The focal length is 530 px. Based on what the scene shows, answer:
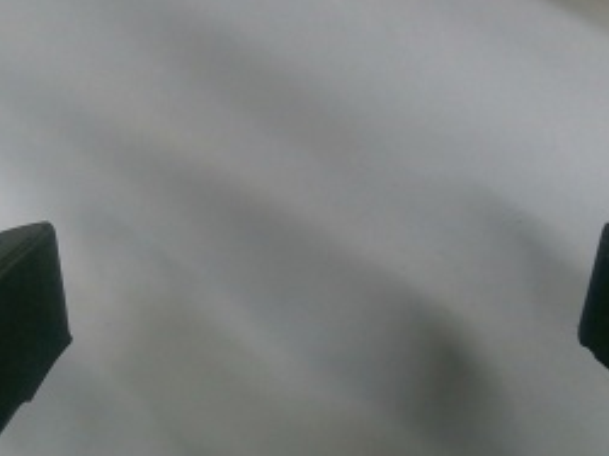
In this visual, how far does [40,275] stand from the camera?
7.8 cm

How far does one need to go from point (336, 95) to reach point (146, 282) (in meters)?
0.06

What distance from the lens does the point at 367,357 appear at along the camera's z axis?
4.59 inches

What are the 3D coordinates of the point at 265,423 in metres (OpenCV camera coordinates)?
(-0.008, 0.041, 0.111)

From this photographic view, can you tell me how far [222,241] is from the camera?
0.12m

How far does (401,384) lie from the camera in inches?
4.56

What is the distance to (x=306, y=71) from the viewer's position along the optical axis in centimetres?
13.3

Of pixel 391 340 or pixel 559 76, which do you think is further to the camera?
pixel 559 76

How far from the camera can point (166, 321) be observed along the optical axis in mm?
113

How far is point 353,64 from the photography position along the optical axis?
13.5 cm

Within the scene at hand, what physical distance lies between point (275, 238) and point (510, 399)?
0.06m

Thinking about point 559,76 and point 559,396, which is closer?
point 559,396

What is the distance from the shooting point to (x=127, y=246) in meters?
0.12

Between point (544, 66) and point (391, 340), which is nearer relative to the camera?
point (391, 340)

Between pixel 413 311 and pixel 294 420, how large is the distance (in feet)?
0.12

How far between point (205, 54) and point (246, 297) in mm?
62

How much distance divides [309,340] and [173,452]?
0.04 metres

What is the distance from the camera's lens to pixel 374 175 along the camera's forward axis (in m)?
0.13

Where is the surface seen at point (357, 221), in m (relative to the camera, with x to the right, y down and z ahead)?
(0.012, -0.001, 0.124)

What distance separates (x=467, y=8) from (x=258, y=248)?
86 millimetres

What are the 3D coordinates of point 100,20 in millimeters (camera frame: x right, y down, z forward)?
(-52, -53, 130)
